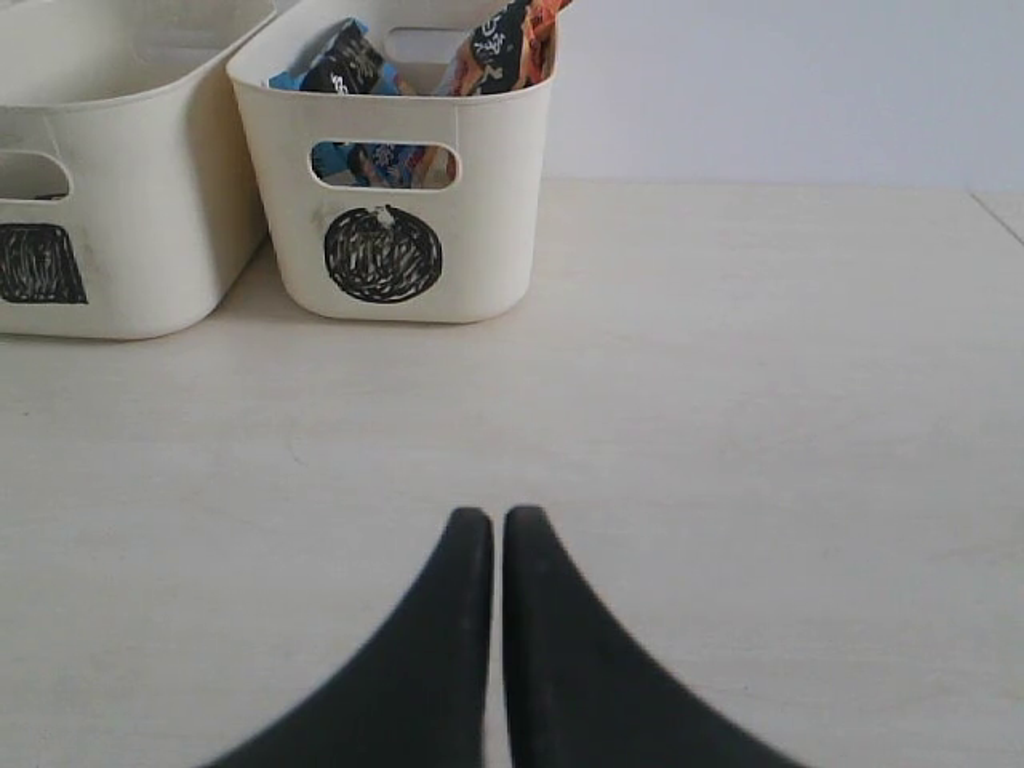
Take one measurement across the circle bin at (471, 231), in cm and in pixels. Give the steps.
True size ~ 15.7 cm
Edges: (253, 161), (541, 161)
Size in the image = 541 - 253 = 288 px
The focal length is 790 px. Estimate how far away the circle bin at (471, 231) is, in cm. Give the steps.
Distance = focal length * true size / size in the image = 790 * 15.7 / 288 = 43.1 cm
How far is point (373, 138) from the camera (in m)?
0.40
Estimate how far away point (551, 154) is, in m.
0.66
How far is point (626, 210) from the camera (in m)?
0.61
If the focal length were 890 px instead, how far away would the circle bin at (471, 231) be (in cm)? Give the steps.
Distance = focal length * true size / size in the image = 890 * 15.7 / 288 = 48.5 cm
